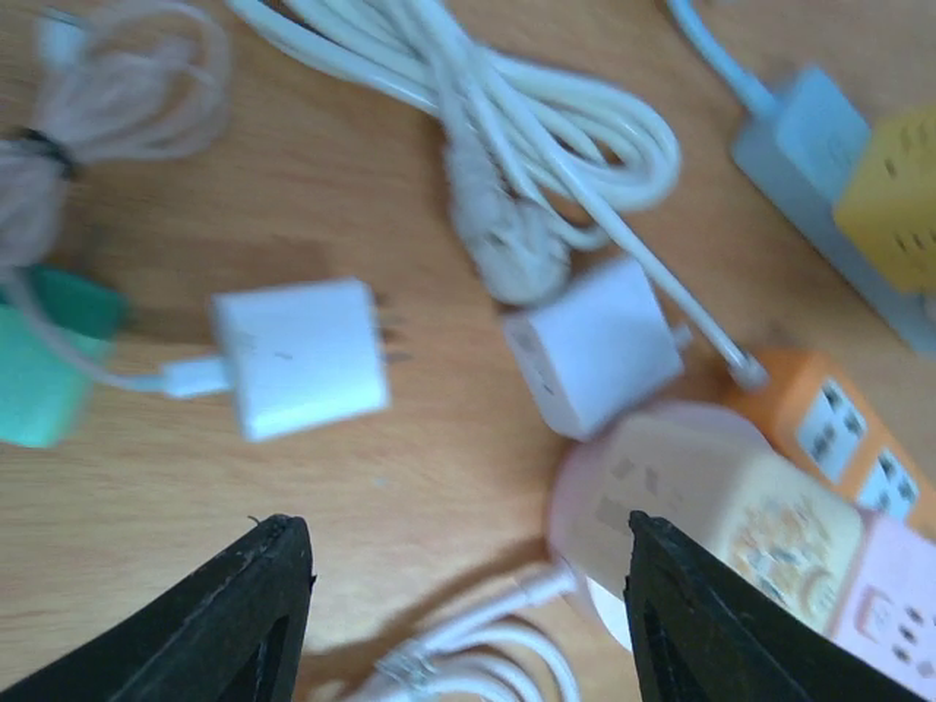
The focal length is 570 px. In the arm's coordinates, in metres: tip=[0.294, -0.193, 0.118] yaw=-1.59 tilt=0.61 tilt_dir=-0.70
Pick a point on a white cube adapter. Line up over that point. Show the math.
White cube adapter: pixel (593, 347)
Where the gripper would land: (339, 446)
Gap right in the image ≈ 0.082 m
Gap up in the image ≈ 0.035 m
Image right, in the arm's axes = (cos(yaw), sin(yaw)) = (cos(-1.59), sin(-1.59)) = (-0.019, -1.000)
Image up, in the arm's axes = (-sin(yaw), cos(yaw)) = (1.000, -0.019)
Move = gap right × image right + gap up × image up = 0.082 × (-0.019, -1.000) + 0.035 × (1.000, -0.019) = (0.033, -0.083) m
Goal = tip + move = (0.294, -0.193) + (0.033, -0.083) = (0.327, -0.276) m
Length of the move = √(0.033² + (-0.083)²) = 0.089 m
Lined up before the move (within 0.02 m)? 0.089 ≥ 0.02, so no
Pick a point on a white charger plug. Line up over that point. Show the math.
White charger plug: pixel (300, 356)
Where the gripper would land: (339, 446)
Gap right in the image ≈ -0.018 m
Gap up in the image ≈ 0.031 m
Image right, in the arm's axes = (cos(yaw), sin(yaw)) = (cos(-1.59), sin(-1.59)) = (-0.019, -1.000)
Image up, in the arm's axes = (-sin(yaw), cos(yaw)) = (1.000, -0.019)
Move = gap right × image right + gap up × image up = -0.018 × (-0.019, -1.000) + 0.031 × (1.000, -0.019) = (0.031, 0.017) m
Goal = tip + move = (0.294, -0.193) + (0.031, 0.017) = (0.325, -0.176) m
Length of the move = √(0.031² + 0.017²) = 0.035 m
Lined up before the move (within 0.02 m)? 0.035 ≥ 0.02, so no
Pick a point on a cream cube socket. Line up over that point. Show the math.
Cream cube socket: pixel (731, 512)
Where the gripper would land: (339, 446)
Gap right in the image ≈ 0.082 m
Gap up in the image ≈ -0.007 m
Image right, in the arm's axes = (cos(yaw), sin(yaw)) = (cos(-1.59), sin(-1.59)) = (-0.019, -1.000)
Image up, in the arm's axes = (-sin(yaw), cos(yaw)) = (1.000, -0.019)
Move = gap right × image right + gap up × image up = 0.082 × (-0.019, -1.000) + (-0.007) × (1.000, -0.019) = (-0.009, -0.082) m
Goal = tip + move = (0.294, -0.193) + (-0.009, -0.082) = (0.285, -0.275) m
Length of the move = √((-0.009)² + (-0.082)²) = 0.082 m
Lined up before the move (within 0.02 m)? 0.082 ≥ 0.02, so no
